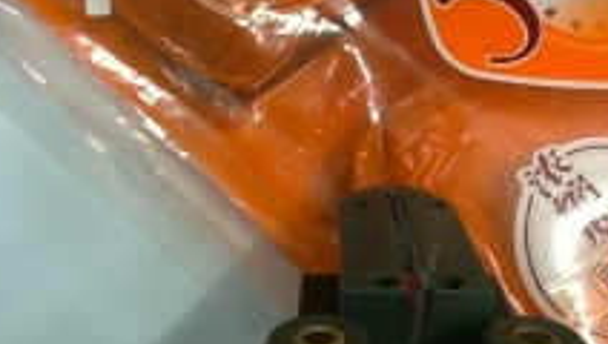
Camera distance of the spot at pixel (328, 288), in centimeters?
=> 8.5 cm.
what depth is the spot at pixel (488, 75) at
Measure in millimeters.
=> 98 mm.
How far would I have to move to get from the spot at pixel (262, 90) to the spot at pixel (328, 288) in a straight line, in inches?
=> 1.3 in.
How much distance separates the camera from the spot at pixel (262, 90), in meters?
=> 0.098 m.
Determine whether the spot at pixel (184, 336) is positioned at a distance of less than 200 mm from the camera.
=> Yes.
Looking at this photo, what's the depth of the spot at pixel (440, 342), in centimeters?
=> 7.3 cm.
